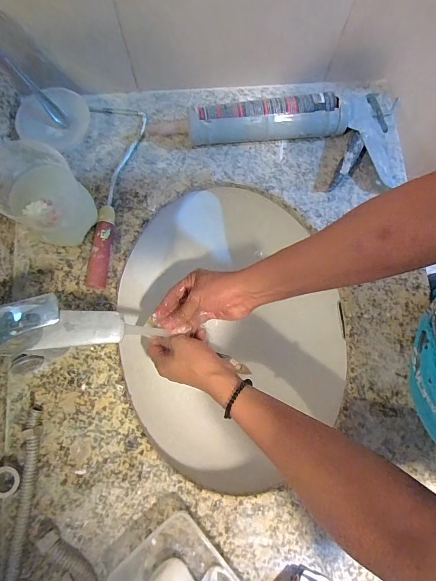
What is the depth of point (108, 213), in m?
0.482
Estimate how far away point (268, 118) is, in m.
0.482
